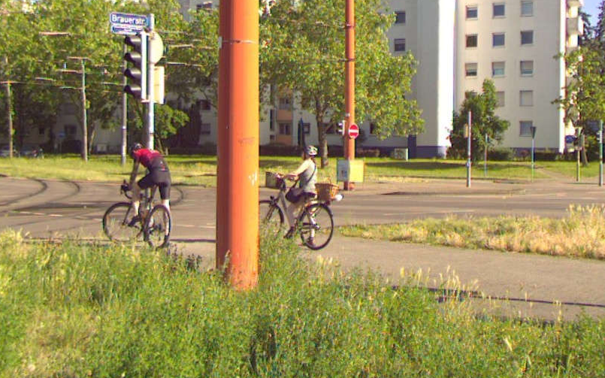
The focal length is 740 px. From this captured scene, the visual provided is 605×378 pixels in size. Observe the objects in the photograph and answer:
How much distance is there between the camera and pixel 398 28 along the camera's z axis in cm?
7600

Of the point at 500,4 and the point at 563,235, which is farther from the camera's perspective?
the point at 500,4

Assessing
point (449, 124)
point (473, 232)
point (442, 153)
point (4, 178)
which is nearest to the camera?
point (473, 232)

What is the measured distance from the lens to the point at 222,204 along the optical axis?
7628 millimetres

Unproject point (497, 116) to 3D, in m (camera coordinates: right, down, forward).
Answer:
(15.54, -5.65, 59.38)

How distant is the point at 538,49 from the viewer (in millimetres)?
70162

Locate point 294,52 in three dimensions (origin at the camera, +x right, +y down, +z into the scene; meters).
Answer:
(-0.56, -9.15, 51.16)

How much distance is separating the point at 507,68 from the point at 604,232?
6210 centimetres

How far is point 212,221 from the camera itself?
768cm

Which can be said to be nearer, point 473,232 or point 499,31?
point 473,232

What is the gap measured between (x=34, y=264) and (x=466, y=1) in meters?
70.3

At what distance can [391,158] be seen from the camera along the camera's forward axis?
63.6m

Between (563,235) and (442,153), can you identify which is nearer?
(563,235)

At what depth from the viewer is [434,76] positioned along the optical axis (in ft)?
231

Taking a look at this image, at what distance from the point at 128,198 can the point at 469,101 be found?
51.5 metres

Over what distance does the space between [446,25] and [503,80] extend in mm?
7340

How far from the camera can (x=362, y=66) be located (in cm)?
5324

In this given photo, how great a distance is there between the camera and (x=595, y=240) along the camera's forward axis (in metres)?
11.5

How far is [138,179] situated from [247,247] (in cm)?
481

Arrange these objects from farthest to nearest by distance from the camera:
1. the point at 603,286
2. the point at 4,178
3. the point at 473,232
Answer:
the point at 4,178 → the point at 473,232 → the point at 603,286

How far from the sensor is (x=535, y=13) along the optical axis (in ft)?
230

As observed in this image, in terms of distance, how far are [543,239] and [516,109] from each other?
204 feet

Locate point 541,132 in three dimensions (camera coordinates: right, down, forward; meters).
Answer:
(22.55, -5.19, 70.42)
